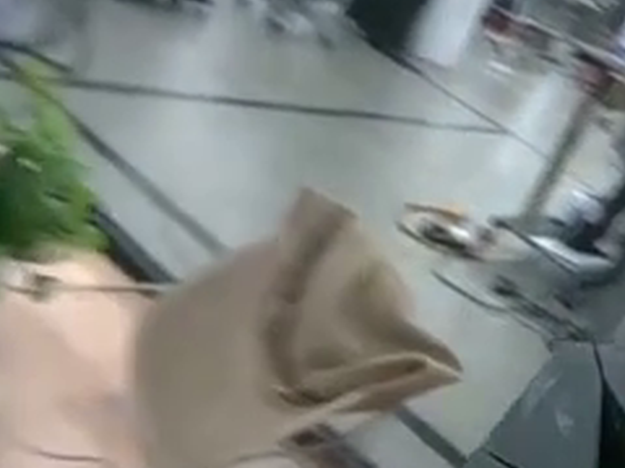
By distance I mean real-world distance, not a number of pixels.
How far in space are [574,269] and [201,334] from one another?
123.32 inches

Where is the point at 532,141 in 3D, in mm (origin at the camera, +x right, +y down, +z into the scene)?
(1327, -563, 4992)

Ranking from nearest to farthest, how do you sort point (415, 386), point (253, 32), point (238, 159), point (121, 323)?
1. point (415, 386)
2. point (121, 323)
3. point (238, 159)
4. point (253, 32)

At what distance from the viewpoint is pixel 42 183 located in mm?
599

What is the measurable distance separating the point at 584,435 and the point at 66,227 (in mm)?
571

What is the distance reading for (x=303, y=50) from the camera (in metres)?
5.32

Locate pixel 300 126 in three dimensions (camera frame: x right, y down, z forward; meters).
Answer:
(-0.038, -0.515, 4.149)

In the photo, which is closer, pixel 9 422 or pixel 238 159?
pixel 9 422

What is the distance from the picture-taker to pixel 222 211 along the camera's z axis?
119.60 inches

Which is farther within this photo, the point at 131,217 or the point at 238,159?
the point at 238,159

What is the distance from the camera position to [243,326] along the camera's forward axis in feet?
1.97

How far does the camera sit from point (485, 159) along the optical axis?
16.130ft

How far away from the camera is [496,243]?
3.74 m

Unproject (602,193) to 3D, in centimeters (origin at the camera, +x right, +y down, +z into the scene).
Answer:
(125.4, -17.6, 351.8)

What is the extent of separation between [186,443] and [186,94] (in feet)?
11.24

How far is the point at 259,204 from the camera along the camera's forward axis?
10.550 ft

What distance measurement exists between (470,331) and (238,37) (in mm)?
2680

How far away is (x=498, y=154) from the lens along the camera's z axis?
509.1 centimetres

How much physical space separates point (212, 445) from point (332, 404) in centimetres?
8.1

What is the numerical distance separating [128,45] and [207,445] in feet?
12.38

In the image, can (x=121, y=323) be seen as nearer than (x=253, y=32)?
Yes

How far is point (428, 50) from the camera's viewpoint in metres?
5.33

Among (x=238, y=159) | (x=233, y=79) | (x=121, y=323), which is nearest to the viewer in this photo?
(x=121, y=323)
